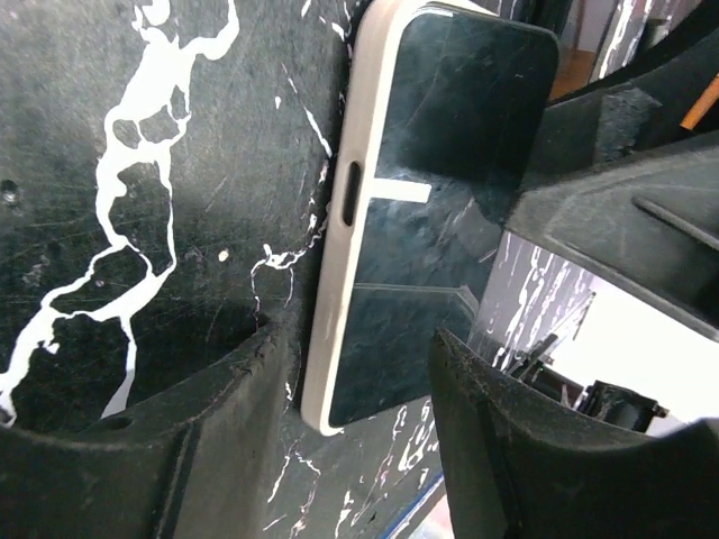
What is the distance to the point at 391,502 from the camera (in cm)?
34.6

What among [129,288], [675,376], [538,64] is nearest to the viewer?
[129,288]

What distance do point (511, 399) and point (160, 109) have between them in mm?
85

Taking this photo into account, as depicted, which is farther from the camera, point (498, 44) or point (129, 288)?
point (498, 44)

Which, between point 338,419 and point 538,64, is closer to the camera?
point 538,64

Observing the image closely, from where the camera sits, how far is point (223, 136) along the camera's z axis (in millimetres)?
106

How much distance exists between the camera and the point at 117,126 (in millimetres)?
88

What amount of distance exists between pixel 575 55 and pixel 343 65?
18.8 centimetres

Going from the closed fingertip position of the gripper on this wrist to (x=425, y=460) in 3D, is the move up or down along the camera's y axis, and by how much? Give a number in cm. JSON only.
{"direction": "down", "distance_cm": 12.9}

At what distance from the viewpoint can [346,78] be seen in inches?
5.10

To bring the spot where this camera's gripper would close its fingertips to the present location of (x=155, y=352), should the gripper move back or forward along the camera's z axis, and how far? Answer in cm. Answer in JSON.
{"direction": "back", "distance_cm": 3.3}

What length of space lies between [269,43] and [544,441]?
0.095 meters

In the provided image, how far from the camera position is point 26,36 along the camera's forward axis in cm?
7.2

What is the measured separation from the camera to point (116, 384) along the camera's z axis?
4.38 inches

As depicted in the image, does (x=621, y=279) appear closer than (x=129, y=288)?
No

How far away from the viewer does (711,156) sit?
0.126 metres

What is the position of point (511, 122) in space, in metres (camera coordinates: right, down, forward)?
(0.050, -0.049, 0.161)

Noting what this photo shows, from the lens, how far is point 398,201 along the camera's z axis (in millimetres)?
145

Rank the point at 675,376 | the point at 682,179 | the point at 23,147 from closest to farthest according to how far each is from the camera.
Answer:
the point at 23,147 → the point at 682,179 → the point at 675,376

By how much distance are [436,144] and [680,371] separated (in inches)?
30.27

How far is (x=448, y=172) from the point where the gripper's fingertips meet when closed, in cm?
5.8

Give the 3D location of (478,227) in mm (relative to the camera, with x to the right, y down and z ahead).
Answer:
(43, -15, 177)

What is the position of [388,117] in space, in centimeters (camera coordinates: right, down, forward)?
(0.8, -4.0, 12.9)

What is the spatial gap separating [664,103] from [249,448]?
0.182 meters

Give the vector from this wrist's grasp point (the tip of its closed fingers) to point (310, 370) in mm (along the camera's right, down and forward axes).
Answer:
(-16, 16, 19)

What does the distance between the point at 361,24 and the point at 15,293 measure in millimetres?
99

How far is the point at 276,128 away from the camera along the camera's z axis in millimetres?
118
